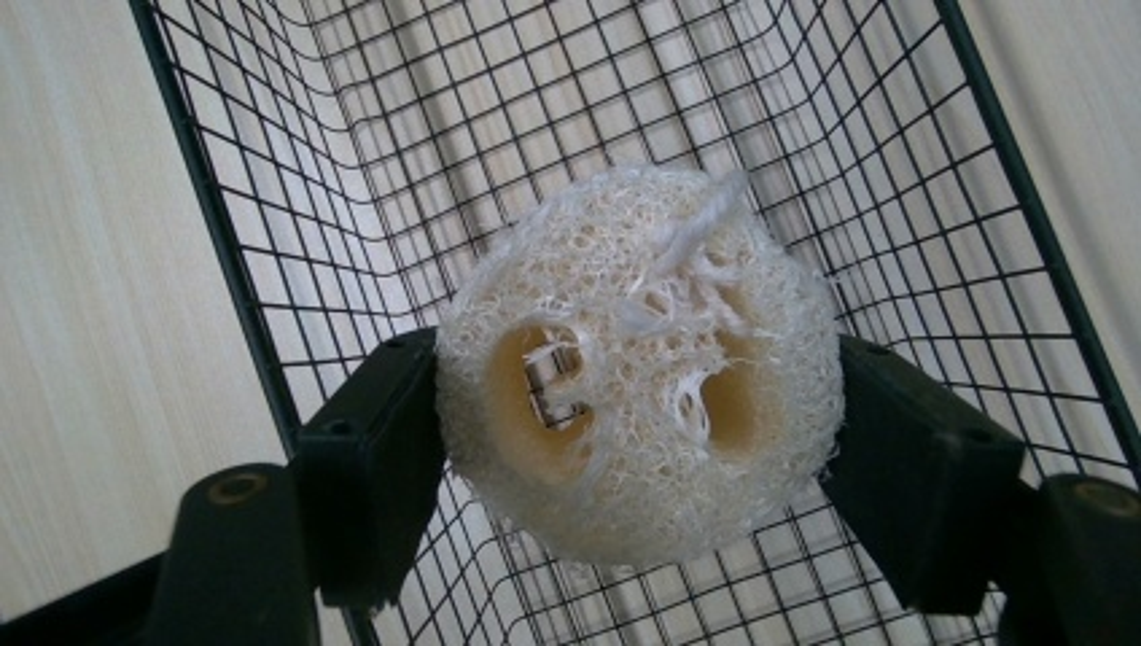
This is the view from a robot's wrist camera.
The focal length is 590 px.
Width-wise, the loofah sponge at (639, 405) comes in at 5.1 cm.
